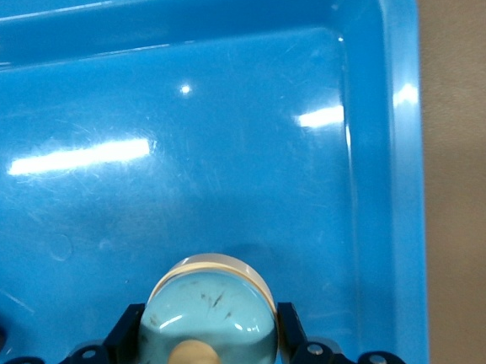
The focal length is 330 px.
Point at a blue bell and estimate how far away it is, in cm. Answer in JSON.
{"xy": [210, 336], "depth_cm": 11.6}
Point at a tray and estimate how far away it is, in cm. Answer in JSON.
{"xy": [381, 163], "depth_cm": 14.9}
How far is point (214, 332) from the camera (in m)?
0.117
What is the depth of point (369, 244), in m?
0.164
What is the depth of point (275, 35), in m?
0.169
